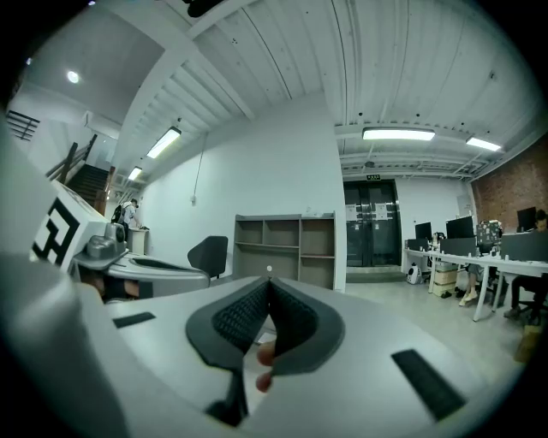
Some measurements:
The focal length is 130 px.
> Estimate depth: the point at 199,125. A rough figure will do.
1.8 metres
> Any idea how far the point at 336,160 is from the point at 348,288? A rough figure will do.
2.7 metres
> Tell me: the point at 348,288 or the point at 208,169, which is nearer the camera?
the point at 208,169
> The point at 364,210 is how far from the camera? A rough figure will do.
3.1 metres
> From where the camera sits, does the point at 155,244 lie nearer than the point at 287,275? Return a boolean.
false
